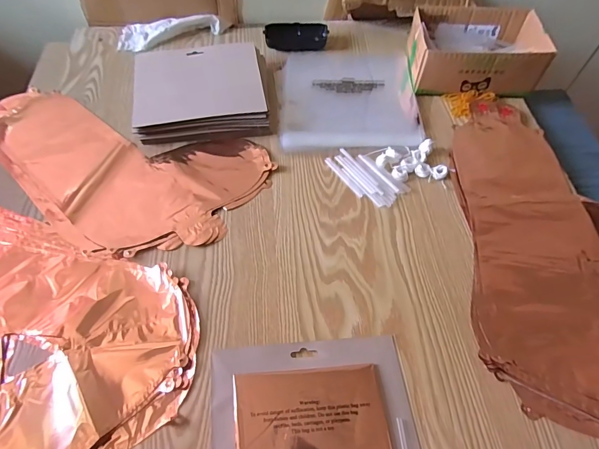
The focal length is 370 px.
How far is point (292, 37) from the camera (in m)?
0.638
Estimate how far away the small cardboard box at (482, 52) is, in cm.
59.6
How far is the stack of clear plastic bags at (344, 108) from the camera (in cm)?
60.4
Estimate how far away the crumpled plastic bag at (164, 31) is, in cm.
67.8
